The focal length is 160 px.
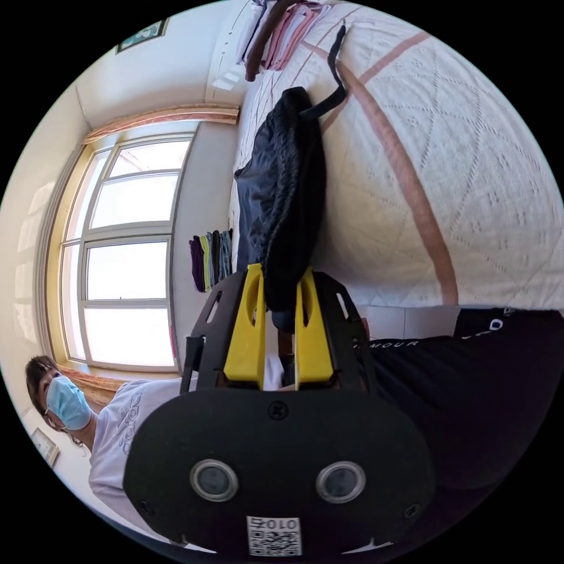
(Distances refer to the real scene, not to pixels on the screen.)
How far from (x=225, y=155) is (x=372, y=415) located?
198.5 cm

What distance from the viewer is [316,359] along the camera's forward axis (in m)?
0.065

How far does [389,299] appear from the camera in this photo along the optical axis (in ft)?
0.444

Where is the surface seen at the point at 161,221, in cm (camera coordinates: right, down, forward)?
(-118.7, -66.4, 128.9)

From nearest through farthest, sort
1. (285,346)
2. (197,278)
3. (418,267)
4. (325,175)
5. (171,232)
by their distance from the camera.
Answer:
(418,267) < (325,175) < (197,278) < (171,232) < (285,346)

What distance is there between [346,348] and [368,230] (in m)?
0.081

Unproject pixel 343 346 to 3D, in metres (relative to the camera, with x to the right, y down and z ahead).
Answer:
(0.028, 0.026, 0.069)

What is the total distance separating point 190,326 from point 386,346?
58.13 inches

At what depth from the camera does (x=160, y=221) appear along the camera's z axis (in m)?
1.286

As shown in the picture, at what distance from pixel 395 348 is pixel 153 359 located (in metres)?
1.988

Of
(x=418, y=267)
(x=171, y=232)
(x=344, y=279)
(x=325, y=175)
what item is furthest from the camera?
(x=171, y=232)

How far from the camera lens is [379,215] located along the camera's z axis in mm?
88

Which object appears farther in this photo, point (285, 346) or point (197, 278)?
point (285, 346)

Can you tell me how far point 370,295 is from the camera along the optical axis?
15.3 cm

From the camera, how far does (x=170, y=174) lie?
129.6 cm

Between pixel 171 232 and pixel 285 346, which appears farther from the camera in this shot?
pixel 285 346

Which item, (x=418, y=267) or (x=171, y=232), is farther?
(x=171, y=232)

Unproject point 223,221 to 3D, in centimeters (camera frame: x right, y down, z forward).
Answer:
(-51.6, -59.7, 133.8)

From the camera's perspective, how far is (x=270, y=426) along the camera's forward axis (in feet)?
0.134

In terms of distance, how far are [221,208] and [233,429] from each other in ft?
5.211

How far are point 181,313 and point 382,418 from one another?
1.528m

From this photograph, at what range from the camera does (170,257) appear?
4.035ft

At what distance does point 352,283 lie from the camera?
0.155 m
